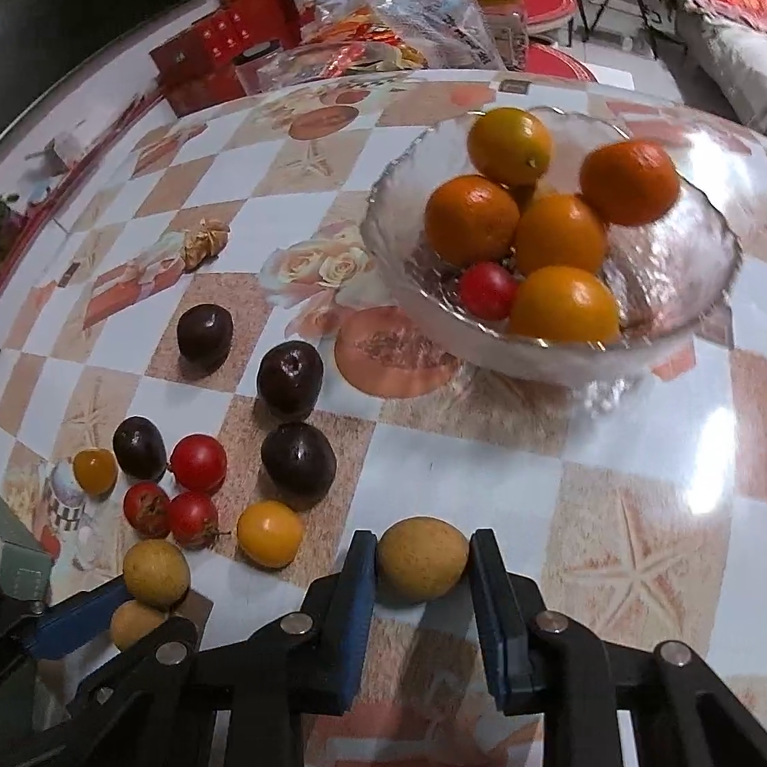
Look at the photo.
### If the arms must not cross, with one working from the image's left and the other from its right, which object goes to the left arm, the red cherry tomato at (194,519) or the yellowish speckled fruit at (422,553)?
the red cherry tomato

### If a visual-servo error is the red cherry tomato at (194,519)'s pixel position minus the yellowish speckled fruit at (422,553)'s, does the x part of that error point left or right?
left

